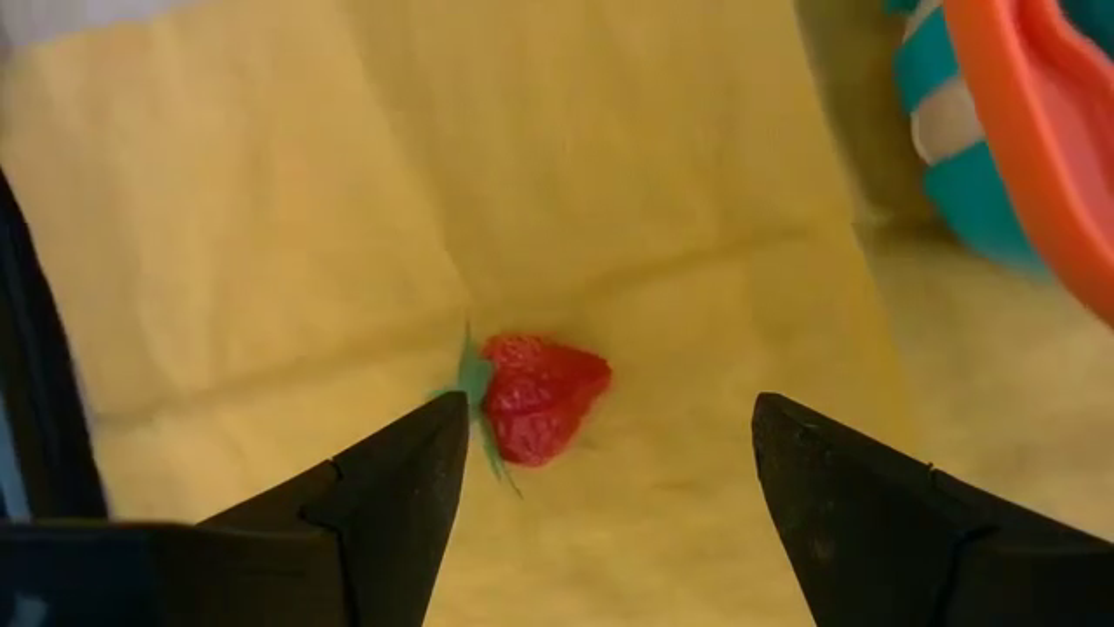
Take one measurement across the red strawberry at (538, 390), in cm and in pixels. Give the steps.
True size ≈ 3.1 cm
Edges: (517, 462), (553, 341)
Apparent size = √((553 - 517)² + (462 - 341)²) = 126 px
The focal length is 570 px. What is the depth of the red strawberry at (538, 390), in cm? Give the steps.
Distance from the camera = focal length × true size / apparent size = 570 × 3.1 / 126 = 14.0 cm
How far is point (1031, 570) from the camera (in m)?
0.051
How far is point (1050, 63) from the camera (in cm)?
7.0
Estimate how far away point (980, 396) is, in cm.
14.1
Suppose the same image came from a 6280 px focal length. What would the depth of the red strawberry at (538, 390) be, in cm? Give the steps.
Distance from the camera = focal length × true size / apparent size = 6280 × 3.1 / 126 = 154.5 cm
